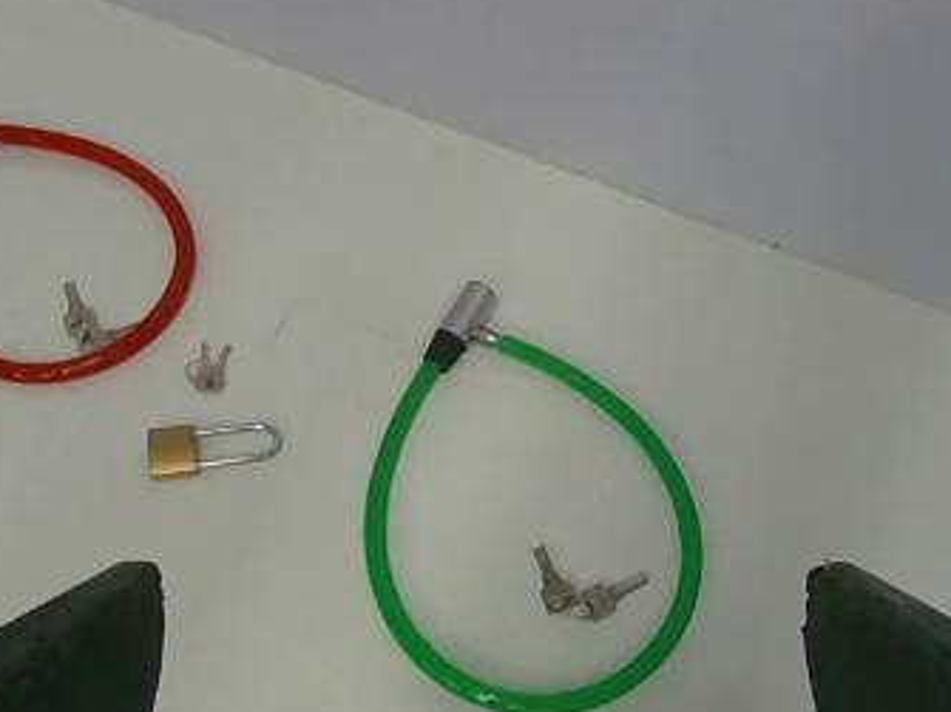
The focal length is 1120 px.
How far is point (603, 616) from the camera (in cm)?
60.0
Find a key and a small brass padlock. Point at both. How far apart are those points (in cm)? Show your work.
Key: at (603, 597), depth ≈ 60.2 cm
Small brass padlock: at (174, 446), depth ≈ 62.6 cm
Offset across the image ≈ 25.2 cm
Depth offset = 62.6 - 60.2 = 2.4 cm
Distance = √(offset across the image² + depth offset²) = √(25.2² + 2.4²) = 25.3 cm
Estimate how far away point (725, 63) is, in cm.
61.4
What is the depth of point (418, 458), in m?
0.639
